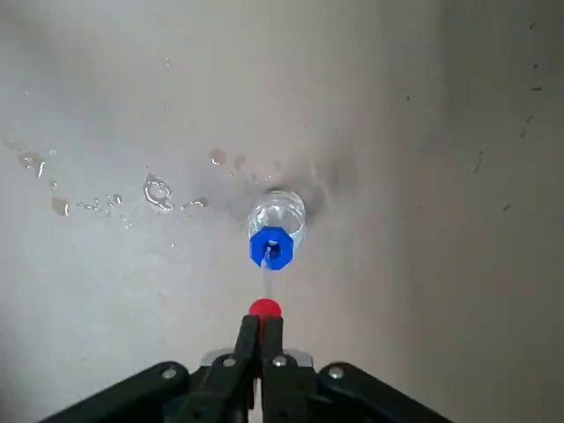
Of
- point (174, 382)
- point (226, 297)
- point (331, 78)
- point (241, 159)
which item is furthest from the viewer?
point (226, 297)

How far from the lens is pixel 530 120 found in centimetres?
33.0

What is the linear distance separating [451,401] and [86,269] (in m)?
0.48

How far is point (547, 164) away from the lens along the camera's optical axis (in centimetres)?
34.0

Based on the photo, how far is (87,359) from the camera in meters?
0.45

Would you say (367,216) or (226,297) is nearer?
(367,216)

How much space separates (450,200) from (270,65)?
0.23 metres

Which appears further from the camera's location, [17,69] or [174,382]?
[17,69]

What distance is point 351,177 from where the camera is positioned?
0.36m

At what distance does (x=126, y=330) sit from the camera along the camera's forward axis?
16.97 inches

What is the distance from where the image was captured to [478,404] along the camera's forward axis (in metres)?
0.42

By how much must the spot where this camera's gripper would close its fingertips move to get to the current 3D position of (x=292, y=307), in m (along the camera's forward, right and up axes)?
(0.250, 0.019, -0.058)

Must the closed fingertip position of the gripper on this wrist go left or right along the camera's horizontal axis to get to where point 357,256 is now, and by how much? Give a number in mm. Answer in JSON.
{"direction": "right", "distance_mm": 91}

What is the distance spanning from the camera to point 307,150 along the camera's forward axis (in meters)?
0.35

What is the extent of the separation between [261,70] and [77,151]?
0.724 ft

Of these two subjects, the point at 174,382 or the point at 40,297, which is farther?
the point at 40,297

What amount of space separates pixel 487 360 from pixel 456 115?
0.29 meters

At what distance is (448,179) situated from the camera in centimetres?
35.1

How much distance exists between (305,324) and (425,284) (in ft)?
0.48

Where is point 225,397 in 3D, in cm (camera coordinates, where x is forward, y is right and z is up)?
(8.7, -1.5, -4.7)

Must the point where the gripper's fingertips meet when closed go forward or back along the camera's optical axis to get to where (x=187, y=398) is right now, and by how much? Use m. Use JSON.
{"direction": "back", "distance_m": 0.072}

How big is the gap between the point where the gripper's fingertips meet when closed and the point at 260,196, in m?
0.23

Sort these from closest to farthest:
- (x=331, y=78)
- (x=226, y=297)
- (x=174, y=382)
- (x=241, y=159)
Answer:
(x=174, y=382), (x=331, y=78), (x=241, y=159), (x=226, y=297)

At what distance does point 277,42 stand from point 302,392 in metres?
0.32

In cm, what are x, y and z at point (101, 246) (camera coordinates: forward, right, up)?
(40.2, -21.5, -3.9)

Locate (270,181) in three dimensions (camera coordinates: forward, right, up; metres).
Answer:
(0.365, -0.013, 0.034)

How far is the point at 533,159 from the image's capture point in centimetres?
34.0
